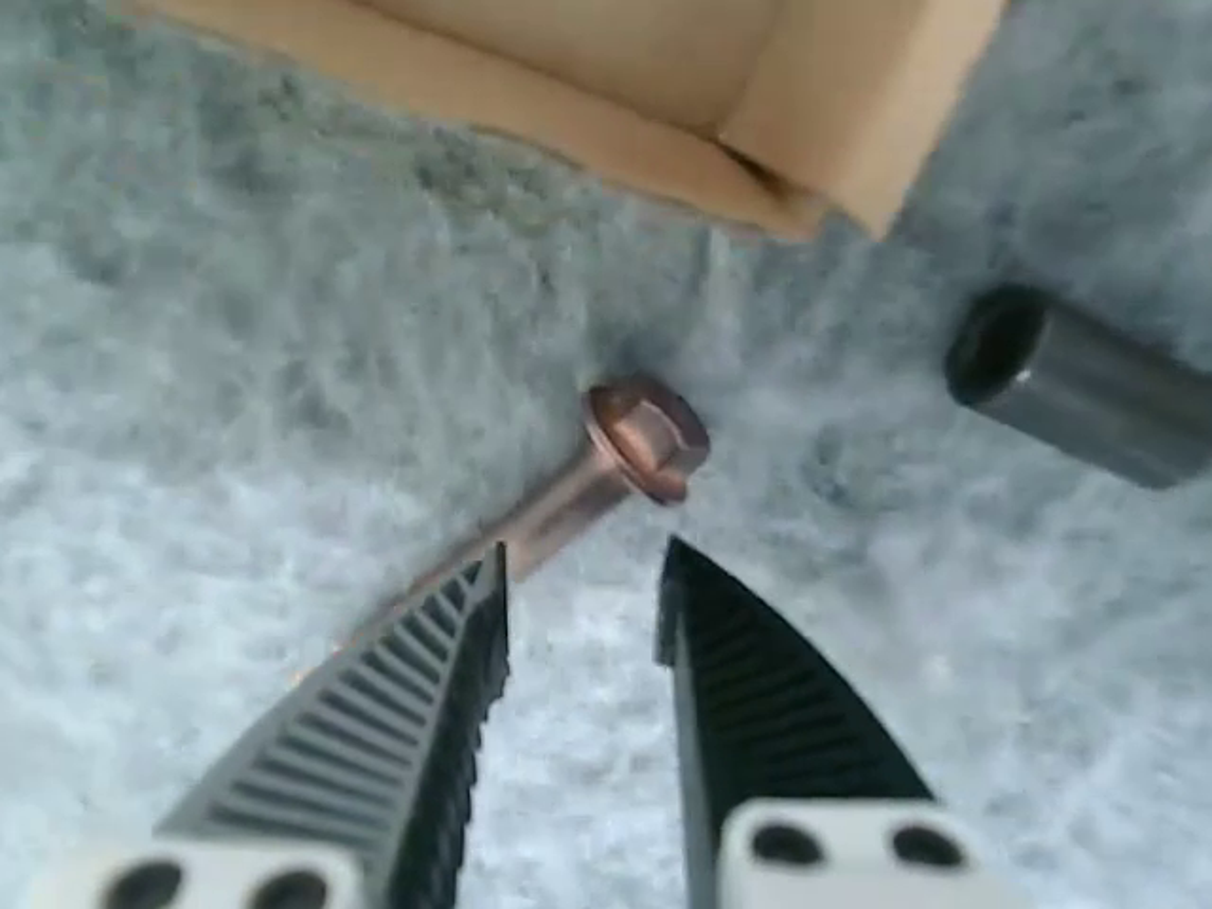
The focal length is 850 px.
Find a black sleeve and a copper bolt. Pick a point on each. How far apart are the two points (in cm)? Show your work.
Black sleeve: at (1080, 389), depth ≈ 11.9 cm
Copper bolt: at (618, 464), depth ≈ 12.5 cm
Difference in the image plane ≈ 6.5 cm
Depth difference = 12.5 − 11.9 = 0.6 cm
Total distance = √(difference in the image plane² + depth difference²) = √(6.5² + 0.6²) = 6.5 cm
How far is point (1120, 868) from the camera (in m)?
0.177
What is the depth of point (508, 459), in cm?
13.6
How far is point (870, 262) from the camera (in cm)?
12.5
